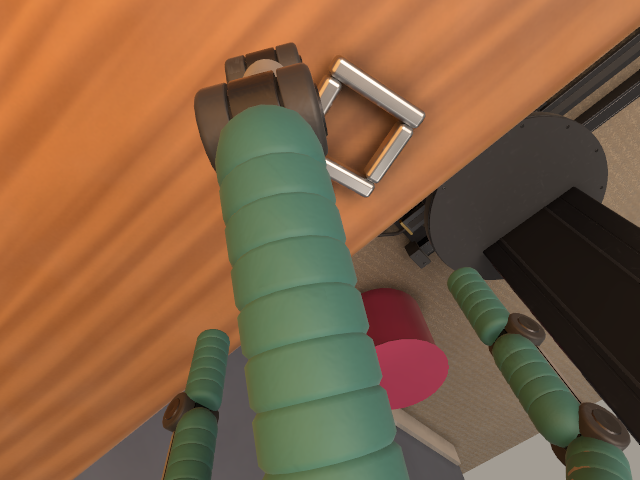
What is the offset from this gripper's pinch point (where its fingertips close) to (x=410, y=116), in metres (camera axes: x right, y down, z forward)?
(0.045, -0.066, 0.025)

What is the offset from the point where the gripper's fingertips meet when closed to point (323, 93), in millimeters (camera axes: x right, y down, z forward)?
(2, -74, 15)

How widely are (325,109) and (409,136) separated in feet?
0.152

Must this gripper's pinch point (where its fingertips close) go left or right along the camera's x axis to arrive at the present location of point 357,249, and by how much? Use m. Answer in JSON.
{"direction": "right", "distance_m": 0.024}

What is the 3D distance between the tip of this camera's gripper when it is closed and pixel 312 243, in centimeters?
12.9

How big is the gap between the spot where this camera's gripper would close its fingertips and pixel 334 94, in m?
0.076

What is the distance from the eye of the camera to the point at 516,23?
0.197 m

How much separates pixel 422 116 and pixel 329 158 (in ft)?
0.169

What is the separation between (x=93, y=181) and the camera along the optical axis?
0.217 meters

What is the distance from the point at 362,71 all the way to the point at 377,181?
0.188ft

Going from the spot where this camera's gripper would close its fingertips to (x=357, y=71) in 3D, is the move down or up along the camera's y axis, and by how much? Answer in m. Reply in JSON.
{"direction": "up", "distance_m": 0.083}

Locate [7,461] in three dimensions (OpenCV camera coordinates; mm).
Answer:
(-261, 185, 333)

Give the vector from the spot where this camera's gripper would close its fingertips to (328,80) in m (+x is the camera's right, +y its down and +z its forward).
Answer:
(0.004, -0.079, 0.012)

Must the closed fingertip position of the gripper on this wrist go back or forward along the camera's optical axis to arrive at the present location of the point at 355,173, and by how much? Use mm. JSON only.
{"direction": "forward", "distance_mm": 40}

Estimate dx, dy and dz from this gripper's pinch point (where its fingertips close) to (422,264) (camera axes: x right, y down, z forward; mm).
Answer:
(322, 73, 1080)

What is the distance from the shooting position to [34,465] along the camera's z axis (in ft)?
1.114

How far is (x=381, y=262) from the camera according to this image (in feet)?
4.306

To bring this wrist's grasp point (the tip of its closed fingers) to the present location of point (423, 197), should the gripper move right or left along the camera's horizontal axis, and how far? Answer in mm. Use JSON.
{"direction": "right", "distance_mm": 63}

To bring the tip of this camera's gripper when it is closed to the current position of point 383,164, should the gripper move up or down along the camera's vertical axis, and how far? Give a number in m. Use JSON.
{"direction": "up", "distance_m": 0.044}

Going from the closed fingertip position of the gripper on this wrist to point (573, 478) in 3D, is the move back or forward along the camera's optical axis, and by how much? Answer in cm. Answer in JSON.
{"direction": "back", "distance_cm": 6.6}
